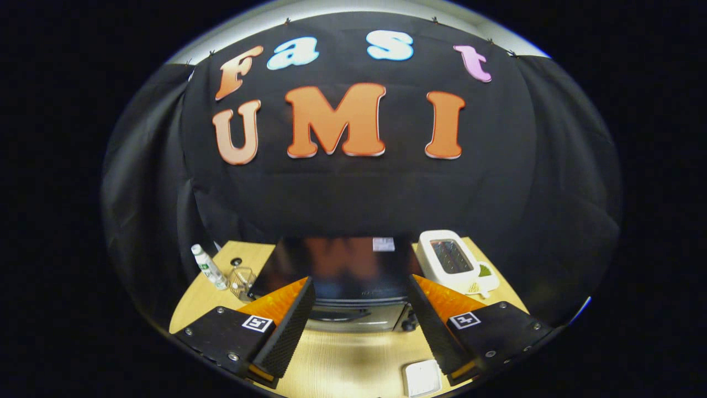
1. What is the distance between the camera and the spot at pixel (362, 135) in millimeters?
566 mm
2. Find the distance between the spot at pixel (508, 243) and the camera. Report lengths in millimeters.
734 mm
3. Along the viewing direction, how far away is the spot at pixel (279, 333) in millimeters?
63 mm
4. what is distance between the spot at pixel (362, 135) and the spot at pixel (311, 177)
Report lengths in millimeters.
252 mm
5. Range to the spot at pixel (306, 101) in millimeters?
514 mm
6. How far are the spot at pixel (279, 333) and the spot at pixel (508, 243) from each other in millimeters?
1117 mm
